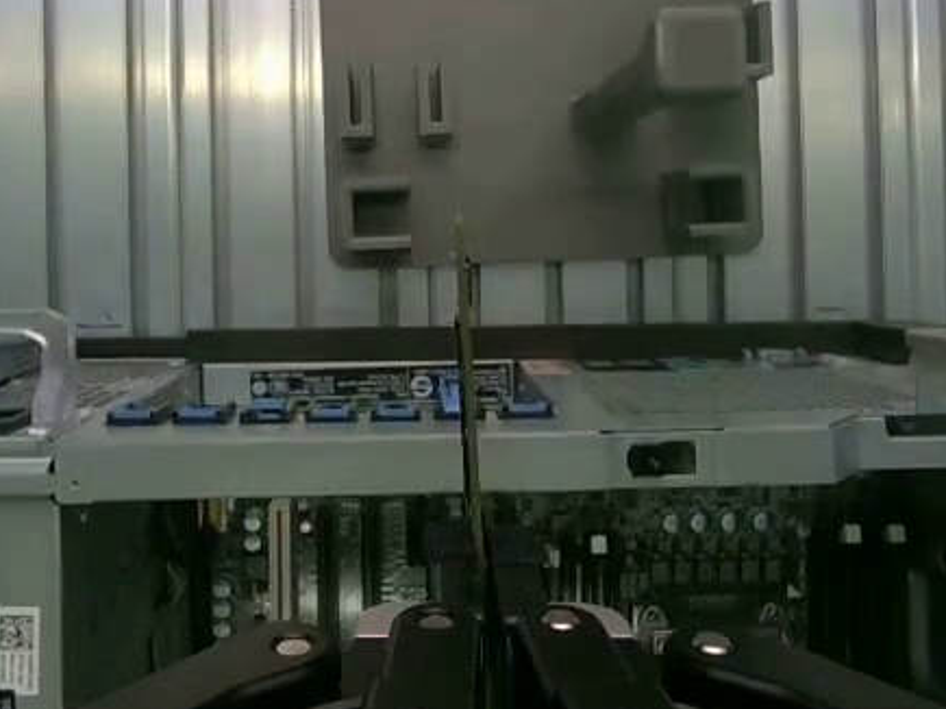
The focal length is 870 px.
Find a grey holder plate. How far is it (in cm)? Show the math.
Position in the image: (546, 40)
Opposite edges: (321, 38), (769, 21)
Span in the image = √((769 − 321)² + (38 − 21)²) = 448 px
Physical span ≈ 20.1 cm
Depth = focal length × physical span ÷ span in the image = 870 × 20.1 ÷ 448 = 39.0 cm
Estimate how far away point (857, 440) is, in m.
0.259
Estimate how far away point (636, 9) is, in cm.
40.8
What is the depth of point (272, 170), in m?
0.411
